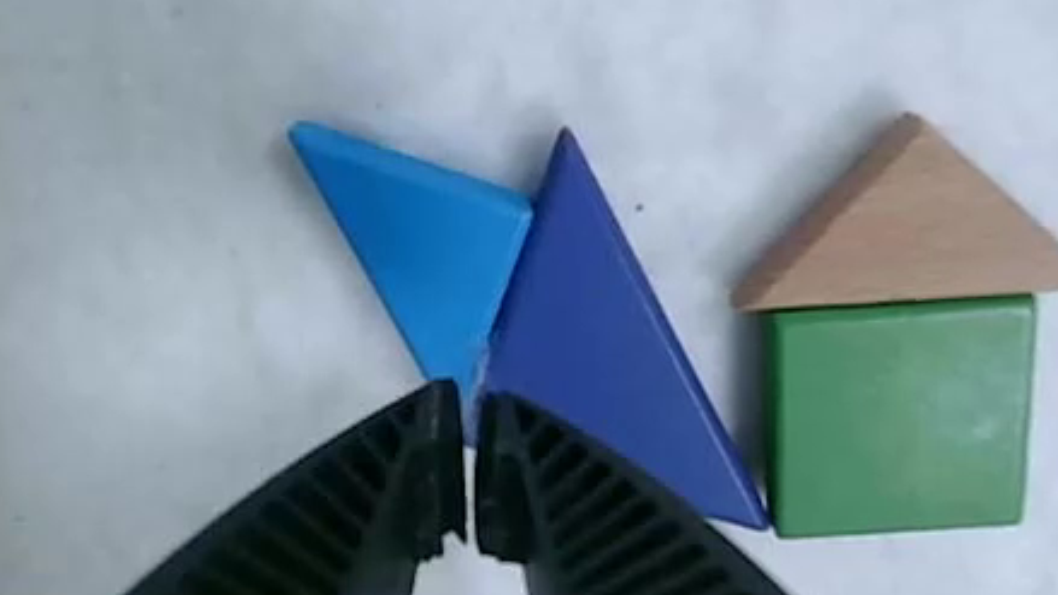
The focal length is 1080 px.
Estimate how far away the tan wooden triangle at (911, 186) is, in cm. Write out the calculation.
Real span: about 2.4 cm
Endpoints: (907, 114), (919, 299)
Apparent span = sqrt((919 - 907)^2 + (299 - 114)^2) = 185 px
Depth = focal length * real span / apparent span = 1080 * 2.4 / 185 = 14.0 cm
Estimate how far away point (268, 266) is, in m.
0.16
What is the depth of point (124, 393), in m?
0.16
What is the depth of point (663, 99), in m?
0.15
